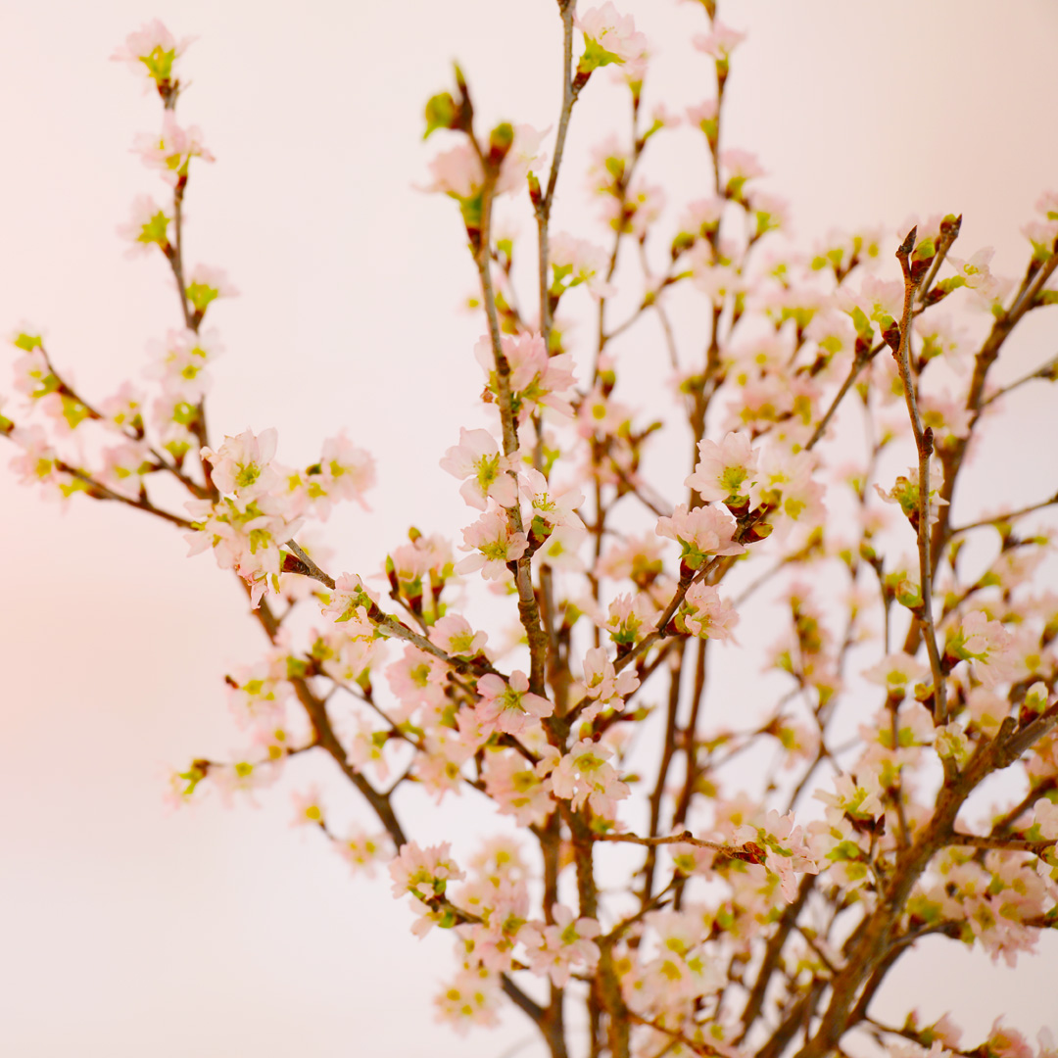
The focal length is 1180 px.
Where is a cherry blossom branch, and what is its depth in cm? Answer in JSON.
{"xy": [507, 428], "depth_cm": 34.9}
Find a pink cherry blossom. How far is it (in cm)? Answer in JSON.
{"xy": [700, 533], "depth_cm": 37.3}
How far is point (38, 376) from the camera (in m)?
0.523
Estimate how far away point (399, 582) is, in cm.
44.0
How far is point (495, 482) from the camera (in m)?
0.359
